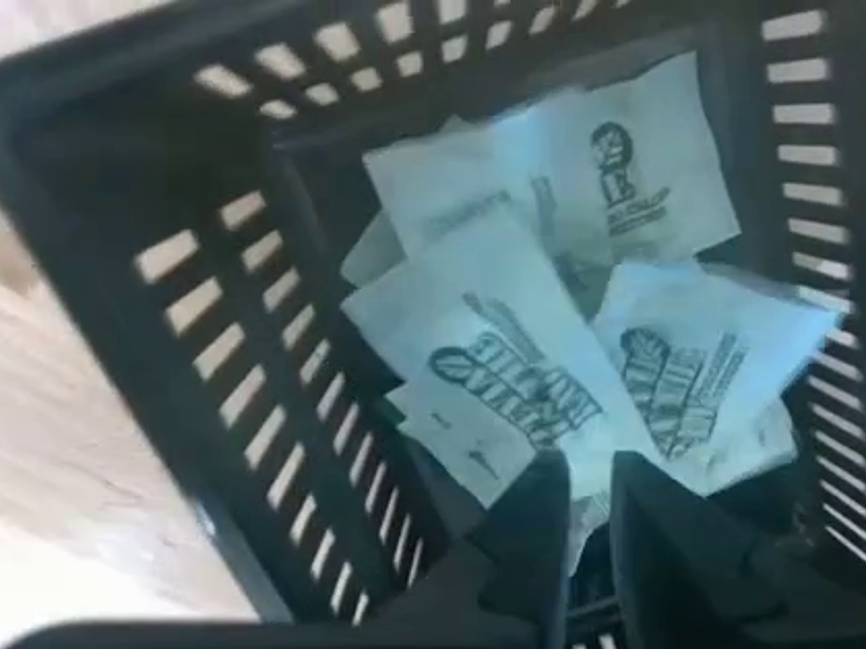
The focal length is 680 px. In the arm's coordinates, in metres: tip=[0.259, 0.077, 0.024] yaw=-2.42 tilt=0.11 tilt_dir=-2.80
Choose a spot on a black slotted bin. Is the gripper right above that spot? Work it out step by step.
Black slotted bin: pixel (170, 133)
Spot straight below the gripper: (563, 413)
Error right in the image ≈ -0.054 m
Error up in the image ≈ 0.054 m
Image right, in the arm's axes = (cos(yaw), sin(yaw)) = (cos(-2.42), sin(-2.42)) = (-0.751, -0.661)
Image up, in the arm's axes = (-sin(yaw), cos(yaw)) = (0.661, -0.751)
Move = error right × image right + error up × image up = -0.054 × (-0.751, -0.661) + 0.054 × (0.661, -0.751) = (0.076, -0.005) m
Target = tip + move = (0.259, 0.077) + (0.076, -0.005) = (0.335, 0.072) m
Distance to move = √(0.076² + (-0.005)²) = 0.076 m
Lined up (within 0.02 m)? 0.076 ≥ 0.02, so no
